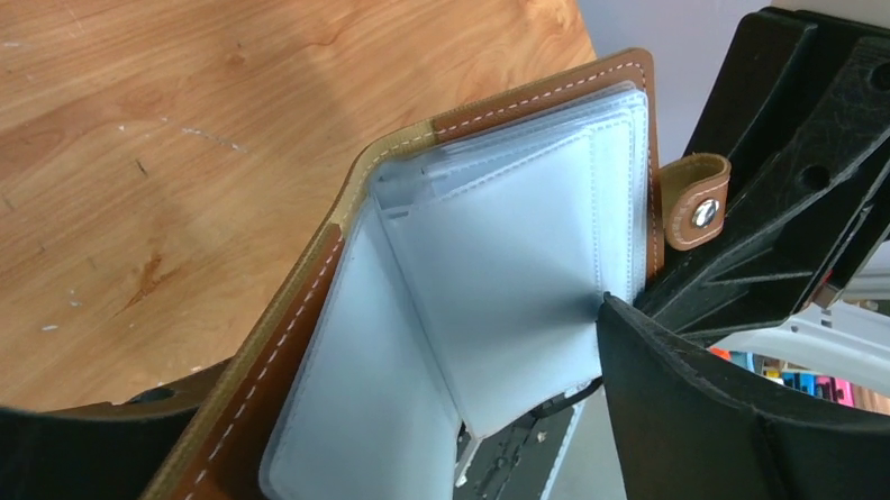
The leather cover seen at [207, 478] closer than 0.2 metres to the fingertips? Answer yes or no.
Yes.
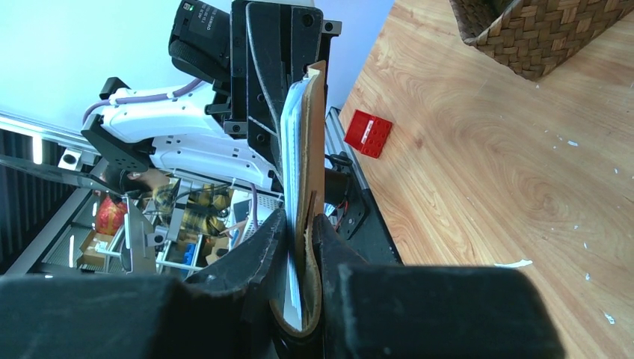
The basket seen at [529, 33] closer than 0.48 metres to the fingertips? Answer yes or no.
Yes.
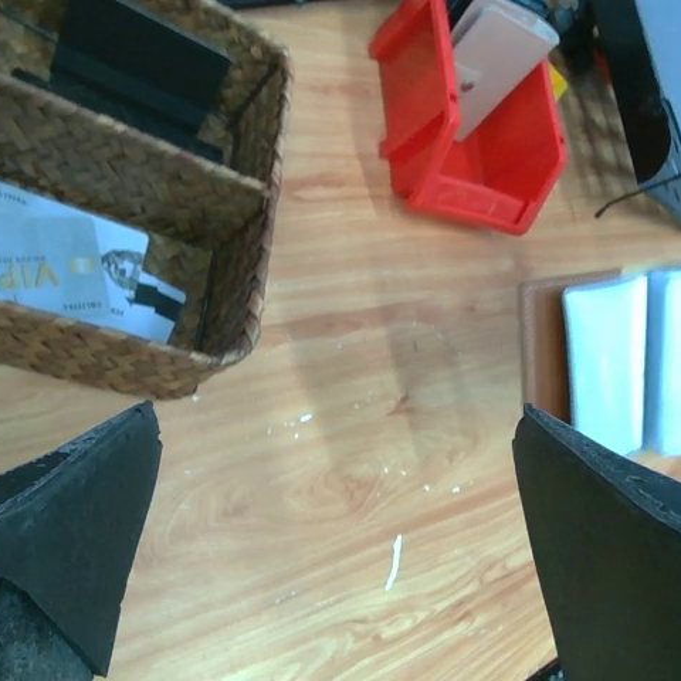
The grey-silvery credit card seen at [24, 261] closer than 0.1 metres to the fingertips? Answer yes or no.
No.
